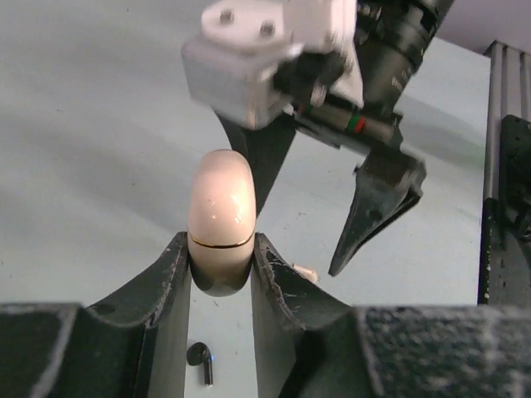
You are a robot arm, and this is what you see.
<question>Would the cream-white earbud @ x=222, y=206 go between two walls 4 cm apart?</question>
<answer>yep</answer>
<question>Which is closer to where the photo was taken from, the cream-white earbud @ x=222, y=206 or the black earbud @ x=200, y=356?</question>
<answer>the cream-white earbud</answer>
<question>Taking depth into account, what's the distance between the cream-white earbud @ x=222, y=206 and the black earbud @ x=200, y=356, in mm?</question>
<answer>approximately 193 mm</answer>
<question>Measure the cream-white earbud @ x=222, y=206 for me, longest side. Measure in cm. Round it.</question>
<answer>approximately 5 cm</answer>
